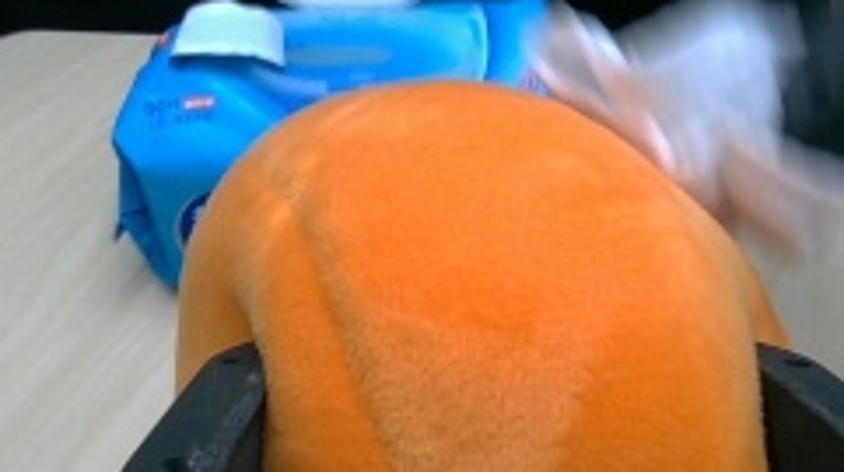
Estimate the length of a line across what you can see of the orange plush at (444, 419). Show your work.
True size ~ 5.2 cm
Opposite edges: (267, 419), (758, 419)
Size in pixels = 758 - 267 = 491 px
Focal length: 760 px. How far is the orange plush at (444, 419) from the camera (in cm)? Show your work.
Depth = focal length * true size / size in pixels = 760 * 5.2 / 491 = 8.0 cm
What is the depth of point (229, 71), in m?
0.290
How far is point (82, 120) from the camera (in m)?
0.437
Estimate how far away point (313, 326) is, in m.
0.080
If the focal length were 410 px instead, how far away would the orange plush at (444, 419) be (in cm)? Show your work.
Depth = focal length * true size / size in pixels = 410 * 5.2 / 491 = 4.3 cm
